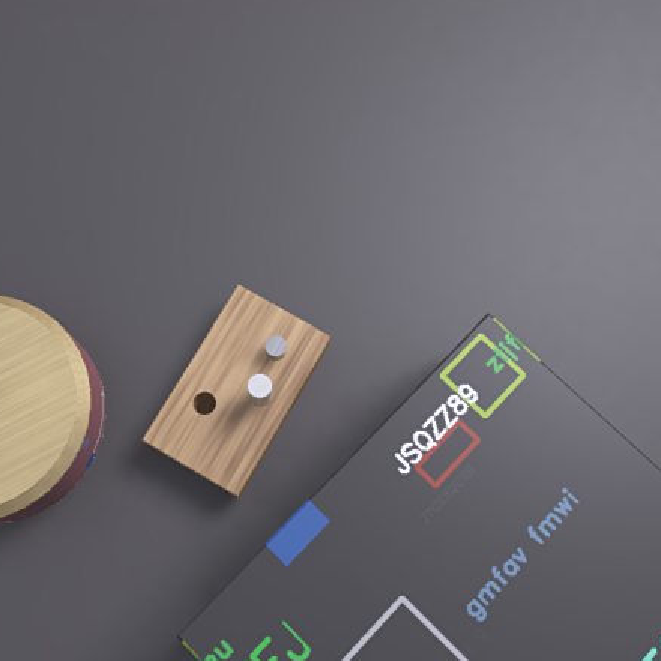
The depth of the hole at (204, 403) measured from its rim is 1.5 cm.
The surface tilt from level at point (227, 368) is 0°.
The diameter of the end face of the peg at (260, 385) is 0.9 cm.
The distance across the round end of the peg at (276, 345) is 0.8 cm.
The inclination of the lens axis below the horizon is 75°.
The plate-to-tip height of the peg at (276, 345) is 0.8 cm.
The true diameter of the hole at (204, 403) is 0.9 cm.
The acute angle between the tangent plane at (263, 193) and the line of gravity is 90°.
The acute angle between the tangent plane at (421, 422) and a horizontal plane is 0°.
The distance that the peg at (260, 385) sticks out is 2.2 cm.
